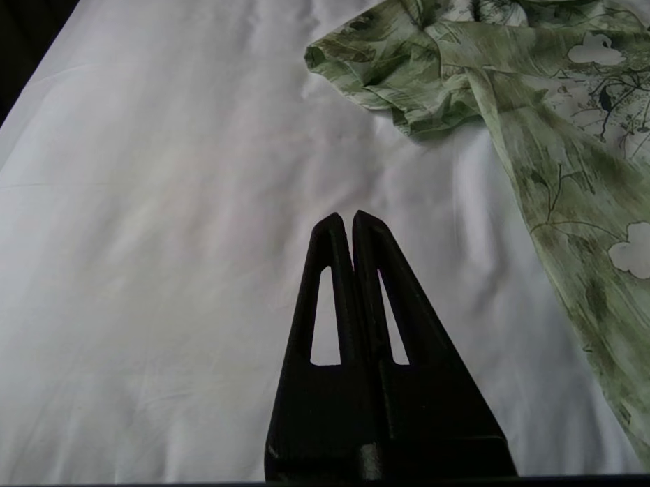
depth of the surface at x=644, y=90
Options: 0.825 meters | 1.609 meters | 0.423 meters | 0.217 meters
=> 0.423 meters
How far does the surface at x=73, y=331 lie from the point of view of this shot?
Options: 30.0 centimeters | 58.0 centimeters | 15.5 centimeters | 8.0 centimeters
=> 30.0 centimeters
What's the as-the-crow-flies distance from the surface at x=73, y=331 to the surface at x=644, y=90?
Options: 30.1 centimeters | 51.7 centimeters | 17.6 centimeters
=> 51.7 centimeters
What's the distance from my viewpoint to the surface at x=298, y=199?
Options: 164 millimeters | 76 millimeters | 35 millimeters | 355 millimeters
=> 355 millimeters
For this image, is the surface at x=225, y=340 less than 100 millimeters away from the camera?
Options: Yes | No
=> No
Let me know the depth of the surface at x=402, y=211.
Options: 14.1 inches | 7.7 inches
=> 14.1 inches
